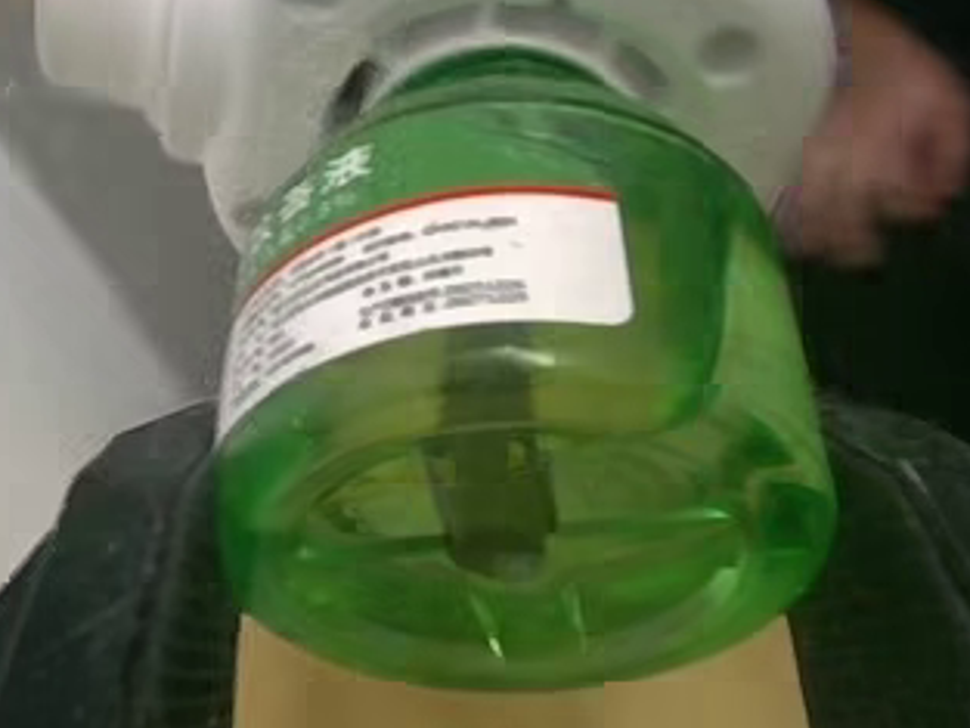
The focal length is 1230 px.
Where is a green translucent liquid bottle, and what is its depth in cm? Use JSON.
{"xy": [525, 460], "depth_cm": 7.3}
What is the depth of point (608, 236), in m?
0.082
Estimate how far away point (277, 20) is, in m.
0.098
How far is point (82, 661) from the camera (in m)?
0.064
